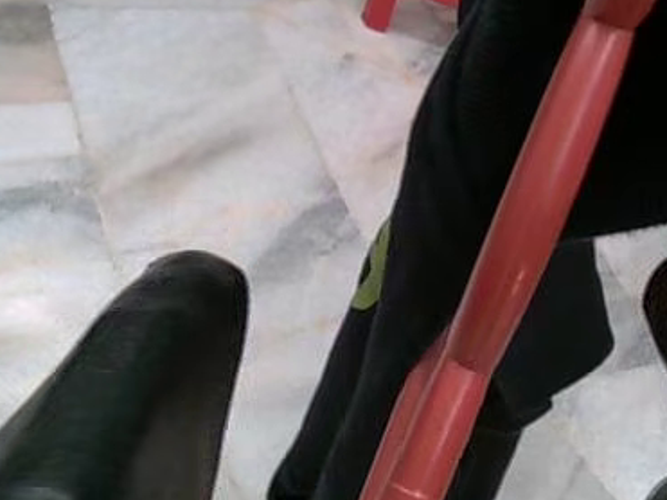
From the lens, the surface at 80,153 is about 99.3 cm away.
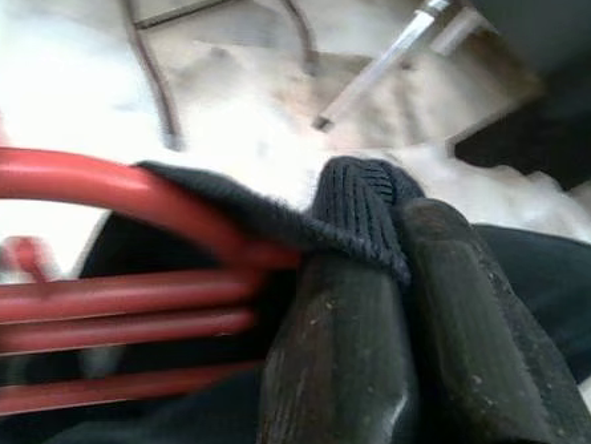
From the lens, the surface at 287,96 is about 111.4 cm away.
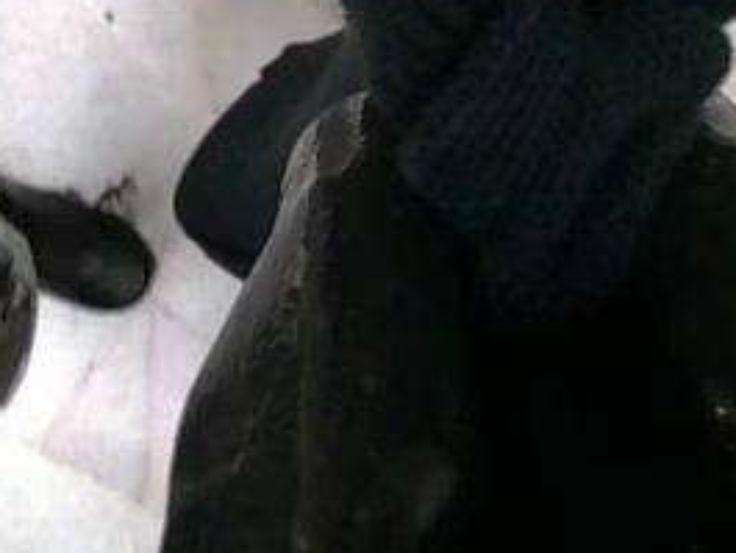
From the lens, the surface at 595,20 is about 6.0 cm away.
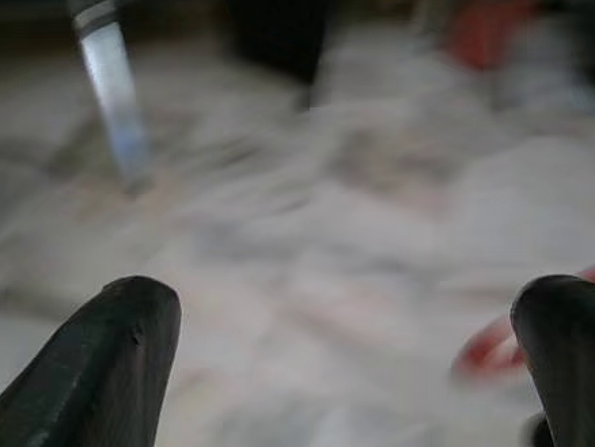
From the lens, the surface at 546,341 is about 8.8 cm away.
